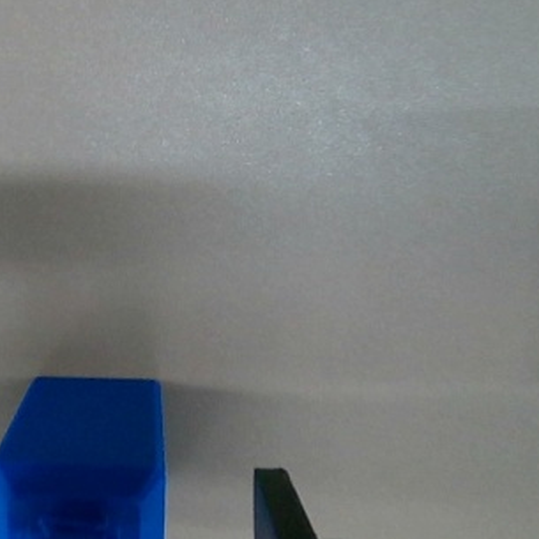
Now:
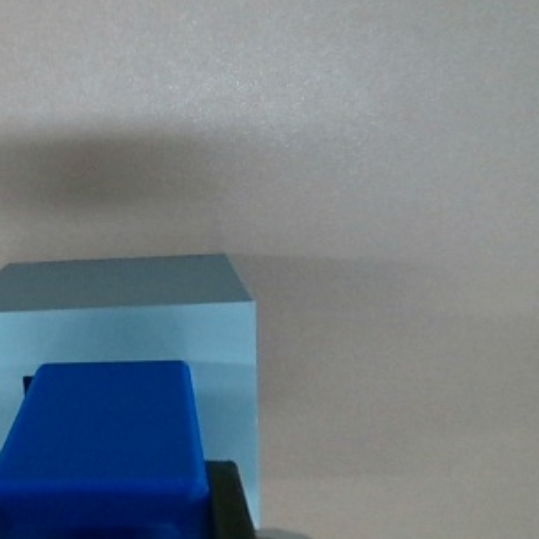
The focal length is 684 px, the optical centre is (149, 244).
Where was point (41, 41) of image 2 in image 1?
out of view
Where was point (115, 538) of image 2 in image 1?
moved
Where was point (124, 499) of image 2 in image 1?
moved
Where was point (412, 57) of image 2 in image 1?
out of view
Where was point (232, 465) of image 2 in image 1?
on the gripper
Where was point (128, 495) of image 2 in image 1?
moved
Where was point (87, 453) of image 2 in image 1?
moved
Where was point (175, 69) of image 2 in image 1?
out of view
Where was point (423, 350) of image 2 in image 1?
out of view
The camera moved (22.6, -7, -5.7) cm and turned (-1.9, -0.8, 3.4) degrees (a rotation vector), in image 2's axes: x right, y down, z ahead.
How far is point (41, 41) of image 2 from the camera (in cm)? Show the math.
Match in image 1: out of view, so can't triangulate
Estimated depth ≈ 26.7 cm
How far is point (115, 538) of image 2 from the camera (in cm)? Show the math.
Match in image 1: it moved, so can't triangulate
Estimated depth ≈ 12.8 cm
